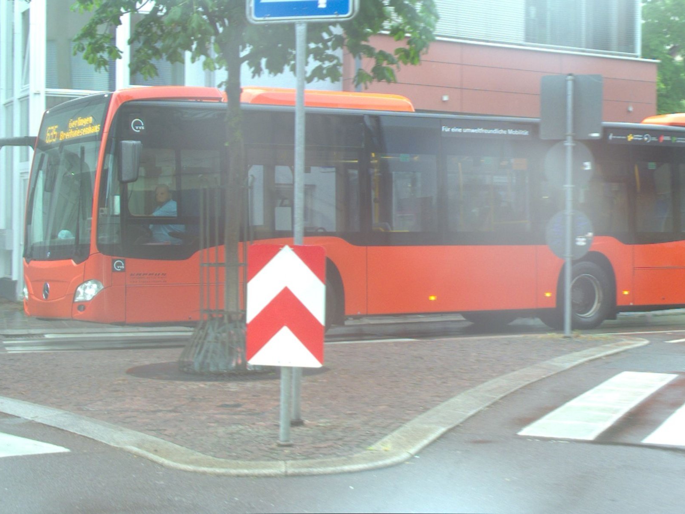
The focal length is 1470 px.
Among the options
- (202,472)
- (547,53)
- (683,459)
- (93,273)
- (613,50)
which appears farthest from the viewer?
(613,50)

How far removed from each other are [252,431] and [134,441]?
738mm

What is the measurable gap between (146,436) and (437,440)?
1863 mm

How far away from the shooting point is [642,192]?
20.3 metres

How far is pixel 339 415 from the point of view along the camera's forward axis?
10745mm

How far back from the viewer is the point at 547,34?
26.6m

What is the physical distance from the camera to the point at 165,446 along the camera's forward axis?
9086mm

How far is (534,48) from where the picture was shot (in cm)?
2618

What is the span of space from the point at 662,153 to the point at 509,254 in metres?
3.04

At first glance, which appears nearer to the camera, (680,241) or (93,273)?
(93,273)

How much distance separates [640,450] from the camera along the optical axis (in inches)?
362

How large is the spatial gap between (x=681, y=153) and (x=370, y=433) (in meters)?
12.6

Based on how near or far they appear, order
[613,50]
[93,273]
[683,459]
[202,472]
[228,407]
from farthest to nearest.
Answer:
1. [613,50]
2. [93,273]
3. [228,407]
4. [683,459]
5. [202,472]

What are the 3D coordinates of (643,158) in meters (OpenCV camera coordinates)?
(4.15, -1.34, 20.19)

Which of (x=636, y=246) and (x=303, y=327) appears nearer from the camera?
(x=303, y=327)

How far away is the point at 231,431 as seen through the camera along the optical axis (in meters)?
9.21

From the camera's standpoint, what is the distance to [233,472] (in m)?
8.75

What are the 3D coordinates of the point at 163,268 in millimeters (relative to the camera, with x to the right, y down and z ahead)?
(-2017, 126, 16565)

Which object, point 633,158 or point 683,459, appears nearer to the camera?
point 683,459

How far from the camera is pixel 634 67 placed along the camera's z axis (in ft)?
90.5

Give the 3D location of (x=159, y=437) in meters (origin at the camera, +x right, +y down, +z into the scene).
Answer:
(-1.19, 1.17, 9.56)

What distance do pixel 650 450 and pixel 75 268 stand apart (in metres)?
9.48

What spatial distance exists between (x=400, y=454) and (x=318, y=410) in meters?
2.13
